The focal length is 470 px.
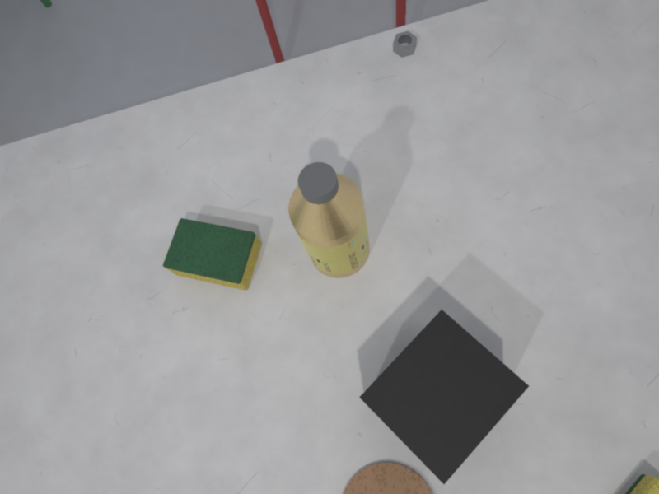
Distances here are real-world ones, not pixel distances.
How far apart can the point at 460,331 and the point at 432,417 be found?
0.070 meters

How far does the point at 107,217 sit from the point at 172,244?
0.118 metres

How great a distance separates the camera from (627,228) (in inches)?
18.79

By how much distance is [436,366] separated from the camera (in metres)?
0.373

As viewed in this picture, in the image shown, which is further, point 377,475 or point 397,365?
point 377,475

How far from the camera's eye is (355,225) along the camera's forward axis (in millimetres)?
395

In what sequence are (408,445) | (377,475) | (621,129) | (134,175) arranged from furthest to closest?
(134,175) > (621,129) > (377,475) > (408,445)

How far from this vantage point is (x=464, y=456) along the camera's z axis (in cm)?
34.9

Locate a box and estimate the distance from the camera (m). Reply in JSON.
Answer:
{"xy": [443, 394], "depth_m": 0.365}

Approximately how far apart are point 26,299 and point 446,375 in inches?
18.31

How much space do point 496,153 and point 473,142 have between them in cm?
2.8

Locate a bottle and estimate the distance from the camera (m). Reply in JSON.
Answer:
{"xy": [330, 221], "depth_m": 0.382}

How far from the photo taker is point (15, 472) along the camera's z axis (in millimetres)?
472

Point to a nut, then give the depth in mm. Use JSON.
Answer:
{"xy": [404, 39], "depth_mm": 585}

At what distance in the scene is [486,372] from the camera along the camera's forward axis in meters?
0.367

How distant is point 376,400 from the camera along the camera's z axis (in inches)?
14.56

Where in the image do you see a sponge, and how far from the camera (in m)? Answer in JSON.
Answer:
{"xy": [213, 253], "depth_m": 0.489}

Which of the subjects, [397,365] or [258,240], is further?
[258,240]

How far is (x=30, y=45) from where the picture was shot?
175.5 cm

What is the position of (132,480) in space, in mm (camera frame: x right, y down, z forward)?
(-189, 224, 455)

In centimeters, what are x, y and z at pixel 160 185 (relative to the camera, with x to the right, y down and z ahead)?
(-20.1, -7.3, 56.5)
